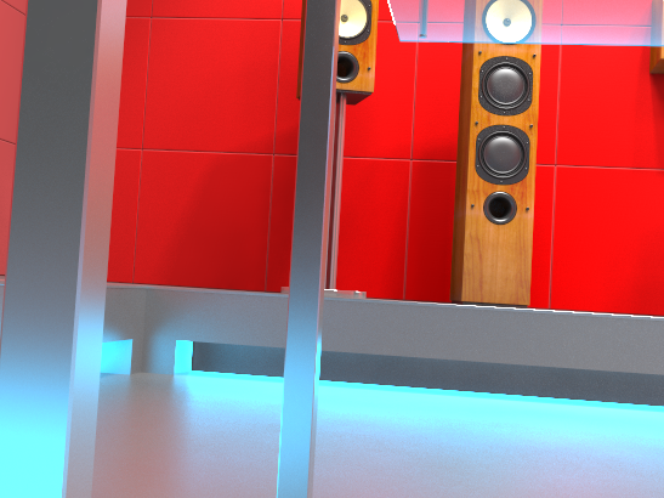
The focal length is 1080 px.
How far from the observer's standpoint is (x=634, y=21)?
76 centimetres

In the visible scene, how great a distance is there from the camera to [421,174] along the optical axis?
3835mm

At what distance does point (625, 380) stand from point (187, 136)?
5.84 ft

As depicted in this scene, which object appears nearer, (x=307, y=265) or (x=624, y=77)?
(x=307, y=265)

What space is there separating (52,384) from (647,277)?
11.8 feet

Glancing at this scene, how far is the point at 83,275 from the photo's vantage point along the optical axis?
327 millimetres

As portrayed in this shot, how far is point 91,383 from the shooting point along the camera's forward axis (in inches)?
13.4

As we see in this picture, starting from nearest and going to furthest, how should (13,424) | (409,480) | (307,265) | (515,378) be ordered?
(13,424) → (307,265) → (409,480) → (515,378)

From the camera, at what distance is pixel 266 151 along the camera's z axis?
3.91 meters

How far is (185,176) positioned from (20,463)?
3.66 m

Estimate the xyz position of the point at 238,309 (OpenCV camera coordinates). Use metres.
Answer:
(-0.27, 0.17, 3.09)

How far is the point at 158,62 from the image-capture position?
13.1 feet

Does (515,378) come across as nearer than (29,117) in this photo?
No

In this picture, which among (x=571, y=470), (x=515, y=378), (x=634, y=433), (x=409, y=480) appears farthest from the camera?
(x=515, y=378)

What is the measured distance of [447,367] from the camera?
321 cm

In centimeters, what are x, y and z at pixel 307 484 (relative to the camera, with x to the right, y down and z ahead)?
(-2, 18, 84)

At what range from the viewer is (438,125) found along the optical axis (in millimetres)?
3836

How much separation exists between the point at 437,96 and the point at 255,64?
0.68 m

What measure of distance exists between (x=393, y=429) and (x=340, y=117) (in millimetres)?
1407

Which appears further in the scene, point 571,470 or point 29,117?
point 571,470

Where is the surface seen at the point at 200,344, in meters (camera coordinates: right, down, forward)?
(-0.40, 0.29, 3.31)

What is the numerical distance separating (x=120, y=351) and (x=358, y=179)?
1.21 metres

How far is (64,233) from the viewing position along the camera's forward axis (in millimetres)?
327
